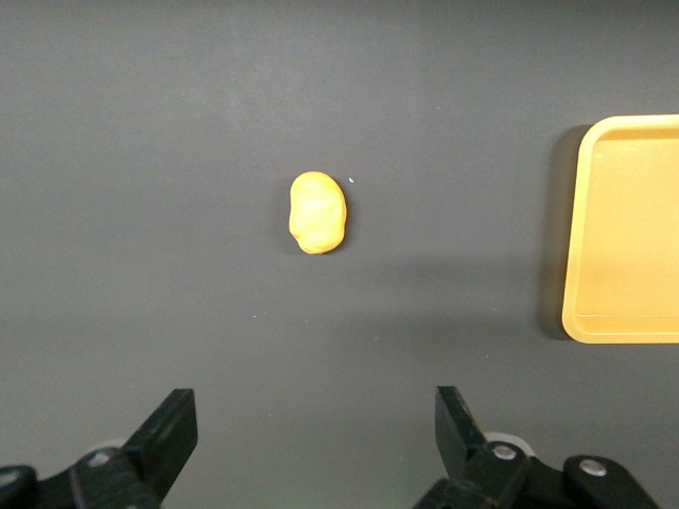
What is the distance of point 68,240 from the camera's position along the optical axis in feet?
1.716

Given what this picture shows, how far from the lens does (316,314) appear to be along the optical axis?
53.2 centimetres

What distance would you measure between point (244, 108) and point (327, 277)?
0.224m

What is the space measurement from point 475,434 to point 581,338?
1.504 ft

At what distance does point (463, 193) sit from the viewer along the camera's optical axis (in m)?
0.489

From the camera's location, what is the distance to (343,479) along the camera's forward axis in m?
0.589

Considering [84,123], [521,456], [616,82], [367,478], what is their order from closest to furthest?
[521,456] < [616,82] < [84,123] < [367,478]

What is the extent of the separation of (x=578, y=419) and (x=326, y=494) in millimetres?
369

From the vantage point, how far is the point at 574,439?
0.558 metres

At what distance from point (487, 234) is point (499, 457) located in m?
0.426

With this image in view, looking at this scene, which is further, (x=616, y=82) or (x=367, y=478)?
(x=367, y=478)

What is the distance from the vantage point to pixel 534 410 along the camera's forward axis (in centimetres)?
55.1

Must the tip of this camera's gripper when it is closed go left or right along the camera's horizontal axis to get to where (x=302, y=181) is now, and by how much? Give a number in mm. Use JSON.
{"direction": "left", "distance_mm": 34}

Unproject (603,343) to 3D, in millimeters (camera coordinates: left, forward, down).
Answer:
(-317, 497, 102)

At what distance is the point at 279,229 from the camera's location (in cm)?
51.0

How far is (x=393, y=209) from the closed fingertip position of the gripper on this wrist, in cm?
36.2

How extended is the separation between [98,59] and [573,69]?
21.27 inches

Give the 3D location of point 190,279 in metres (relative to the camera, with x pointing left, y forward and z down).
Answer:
(0.196, 0.529, 0.026)

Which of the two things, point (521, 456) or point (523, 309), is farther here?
point (523, 309)

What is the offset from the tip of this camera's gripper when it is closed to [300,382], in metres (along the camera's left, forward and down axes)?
(0.047, 0.391, 0.104)

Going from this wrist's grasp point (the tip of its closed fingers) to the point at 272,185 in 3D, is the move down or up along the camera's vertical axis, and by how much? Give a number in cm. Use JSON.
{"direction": "up", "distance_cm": 15.2}

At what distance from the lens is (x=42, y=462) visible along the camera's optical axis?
604 millimetres

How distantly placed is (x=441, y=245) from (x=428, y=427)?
0.256 metres

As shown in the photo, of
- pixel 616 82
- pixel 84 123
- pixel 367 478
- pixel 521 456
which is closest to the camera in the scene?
pixel 521 456

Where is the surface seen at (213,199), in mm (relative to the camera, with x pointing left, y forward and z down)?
(158, 504, -73)

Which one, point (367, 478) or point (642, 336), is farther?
point (367, 478)

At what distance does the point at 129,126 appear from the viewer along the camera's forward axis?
1.599 ft
